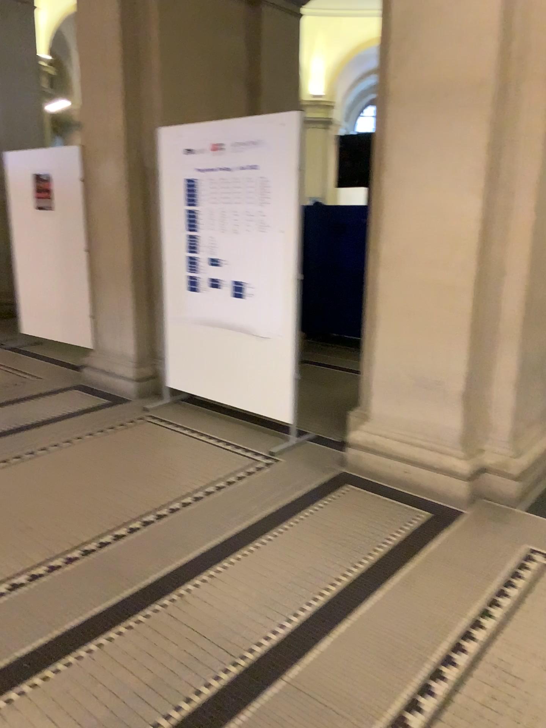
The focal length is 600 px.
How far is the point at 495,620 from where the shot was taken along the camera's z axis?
216 cm

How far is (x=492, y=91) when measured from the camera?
103 inches

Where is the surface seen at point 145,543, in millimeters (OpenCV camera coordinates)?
(-554, 818, 2637)

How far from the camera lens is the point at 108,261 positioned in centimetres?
468

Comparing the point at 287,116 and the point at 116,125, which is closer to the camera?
the point at 287,116

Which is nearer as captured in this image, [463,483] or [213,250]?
[463,483]

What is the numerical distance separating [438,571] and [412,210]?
1689 mm

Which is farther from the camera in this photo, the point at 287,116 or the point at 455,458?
the point at 287,116

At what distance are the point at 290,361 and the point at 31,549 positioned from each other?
5.75 ft

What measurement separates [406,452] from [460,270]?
975mm

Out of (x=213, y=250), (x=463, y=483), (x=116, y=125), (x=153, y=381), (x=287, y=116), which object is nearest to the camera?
(x=463, y=483)

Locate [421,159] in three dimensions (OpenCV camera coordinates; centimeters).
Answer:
(72, -95, 293)

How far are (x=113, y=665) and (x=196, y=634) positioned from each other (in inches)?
11.3

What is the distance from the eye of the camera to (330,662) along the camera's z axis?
6.39 ft

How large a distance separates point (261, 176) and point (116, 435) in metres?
1.88

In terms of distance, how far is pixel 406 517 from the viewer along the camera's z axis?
2865 millimetres

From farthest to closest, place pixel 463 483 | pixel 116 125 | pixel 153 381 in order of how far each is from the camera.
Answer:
pixel 153 381 > pixel 116 125 > pixel 463 483

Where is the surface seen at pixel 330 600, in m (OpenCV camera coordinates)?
(0.22, 0.92, 2.27)

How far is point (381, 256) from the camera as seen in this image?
316 centimetres

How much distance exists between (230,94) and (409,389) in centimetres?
283

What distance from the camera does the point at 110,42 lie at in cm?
429

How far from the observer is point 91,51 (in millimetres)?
4375

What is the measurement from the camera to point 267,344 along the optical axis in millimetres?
3781
